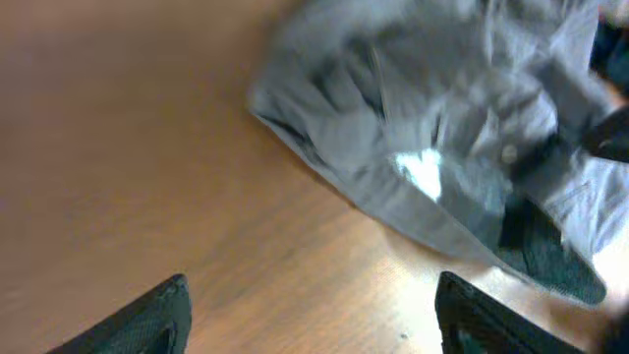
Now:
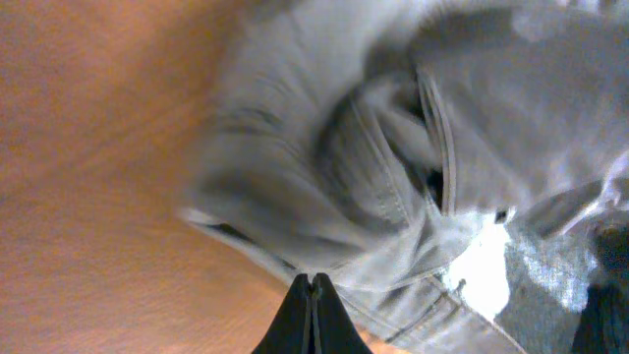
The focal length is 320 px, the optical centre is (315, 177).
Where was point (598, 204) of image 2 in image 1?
[489, 128]
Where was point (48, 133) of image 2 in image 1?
[187, 70]
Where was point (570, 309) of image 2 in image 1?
[493, 214]
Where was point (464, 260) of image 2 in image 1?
[407, 160]
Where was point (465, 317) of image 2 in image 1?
[406, 188]
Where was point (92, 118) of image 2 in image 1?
[206, 65]
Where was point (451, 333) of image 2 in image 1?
[398, 200]
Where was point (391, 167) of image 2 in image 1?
[354, 88]
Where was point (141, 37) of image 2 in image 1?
[230, 31]
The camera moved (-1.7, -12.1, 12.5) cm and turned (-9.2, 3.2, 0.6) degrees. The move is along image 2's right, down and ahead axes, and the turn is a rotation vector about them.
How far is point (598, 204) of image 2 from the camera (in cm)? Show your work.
Match in image 1: (489, 128)
Lens distortion: small
Corrected for the turn = (489, 128) rotated by (9.2, -3.2, -0.6) degrees = (472, 74)
Shift in y = 74 - 204 = -130 px
Pixels from centre = 74 - 177 = -103 px
Depth = (focal length * move down - pixels from centre * move ahead) / shift = (320 * (-12.1) - (-103) * 12.5) / (-130) = (-3872 - (-1287.5)) / (-130) = -2584.5 / (-130) = 19.9 cm
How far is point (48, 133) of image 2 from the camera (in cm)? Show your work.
Match in image 1: (187, 70)
Lens distortion: small
Corrected for the turn = (187, 70) rotated by (9.2, -3.2, -0.6) degrees = (154, 7)
Shift in y = 7 - 133 = -126 px
Pixels from centre = 7 - 177 = -170 px
Depth = (focal length * move down - pixels from centre * move ahead) / shift = (320 * (-12.1) - (-170) * 12.5) / (-126) = (-3872 - (-2125)) / (-126) = -1747 / (-126) = 13.9 cm
